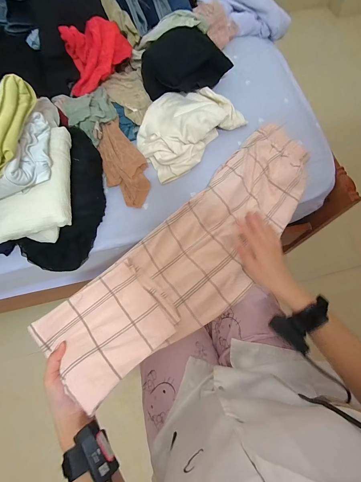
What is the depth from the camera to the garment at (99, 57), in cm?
54.8
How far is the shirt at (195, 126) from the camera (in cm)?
57.2
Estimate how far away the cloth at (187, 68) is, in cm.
56.4
